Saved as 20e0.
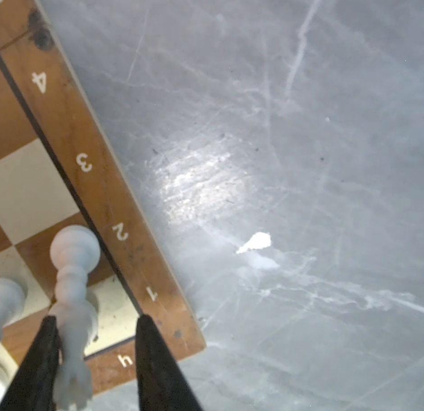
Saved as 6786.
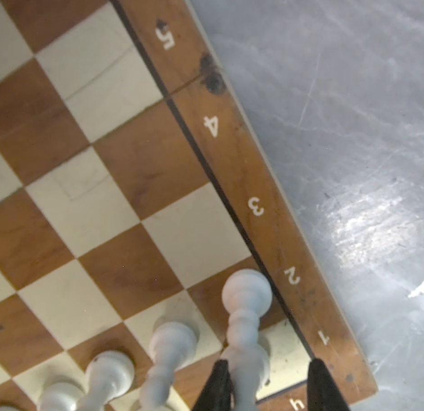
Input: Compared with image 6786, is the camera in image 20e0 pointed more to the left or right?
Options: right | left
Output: right
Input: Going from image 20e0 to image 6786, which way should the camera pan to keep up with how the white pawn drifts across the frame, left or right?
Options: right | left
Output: right
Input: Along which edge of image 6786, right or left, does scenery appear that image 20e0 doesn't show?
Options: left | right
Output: left
